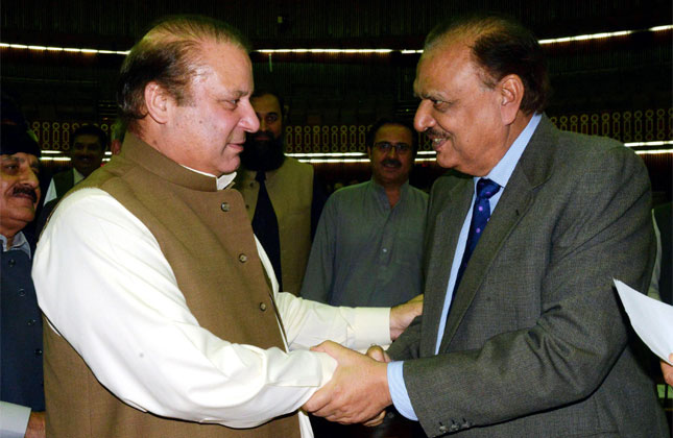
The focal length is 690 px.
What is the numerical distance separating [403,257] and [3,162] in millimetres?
2186

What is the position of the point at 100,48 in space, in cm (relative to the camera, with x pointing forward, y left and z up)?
(1238, 424, 307)

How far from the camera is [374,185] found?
14.0 ft

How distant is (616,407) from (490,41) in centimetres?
107

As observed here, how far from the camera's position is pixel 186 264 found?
65.9 inches

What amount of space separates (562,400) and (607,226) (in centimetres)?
45

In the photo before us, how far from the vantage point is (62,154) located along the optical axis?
38.4 ft

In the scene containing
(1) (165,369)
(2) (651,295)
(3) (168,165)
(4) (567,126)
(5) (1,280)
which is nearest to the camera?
(1) (165,369)

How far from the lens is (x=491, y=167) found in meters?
2.10

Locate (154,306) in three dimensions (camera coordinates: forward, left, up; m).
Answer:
(1.54, 0.41, -0.19)

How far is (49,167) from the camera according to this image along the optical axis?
38.2ft

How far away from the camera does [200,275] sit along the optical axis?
1701 mm

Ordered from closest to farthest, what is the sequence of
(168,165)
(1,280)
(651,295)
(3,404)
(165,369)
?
1. (165,369)
2. (168,165)
3. (3,404)
4. (1,280)
5. (651,295)

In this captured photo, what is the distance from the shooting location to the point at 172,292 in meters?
1.58

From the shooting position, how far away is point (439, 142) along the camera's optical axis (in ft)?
7.12

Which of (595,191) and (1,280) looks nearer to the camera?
(595,191)

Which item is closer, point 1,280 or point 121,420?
point 121,420

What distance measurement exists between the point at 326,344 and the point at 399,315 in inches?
21.4

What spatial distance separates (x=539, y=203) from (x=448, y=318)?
0.41 metres

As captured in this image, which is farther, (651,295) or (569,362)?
(651,295)

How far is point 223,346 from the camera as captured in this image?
1.60 metres

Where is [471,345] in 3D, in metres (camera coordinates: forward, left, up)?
(1.86, -0.36, -0.34)

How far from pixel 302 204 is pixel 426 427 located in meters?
2.57
